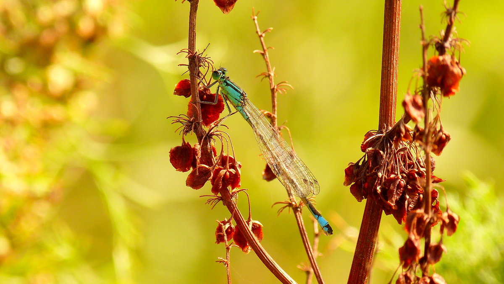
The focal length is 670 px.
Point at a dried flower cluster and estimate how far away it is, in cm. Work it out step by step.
Pixel: (213, 165)
Edges: (185, 79), (244, 251)
Span in the image = sqrt((244 - 185)^2 + (251 - 79)^2) = 182 px
Actual span: about 3.2 cm
Distance from the camera = focal length * actual span / span in the image = 670 * 3.2 / 182 = 11.8 cm
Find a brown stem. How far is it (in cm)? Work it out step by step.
Pixel: (426, 141)
Edges: (421, 8), (428, 272)
Span in the image = sqrt((428 - 421)^2 + (272 - 8)^2) = 264 px
Actual span: about 3.9 cm
Distance from the camera = focal length * actual span / span in the image = 670 * 3.9 / 264 = 9.9 cm
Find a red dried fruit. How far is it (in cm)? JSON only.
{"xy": [444, 73], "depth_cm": 10.2}
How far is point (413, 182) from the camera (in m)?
0.113
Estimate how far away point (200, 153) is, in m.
0.115
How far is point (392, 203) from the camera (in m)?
0.111
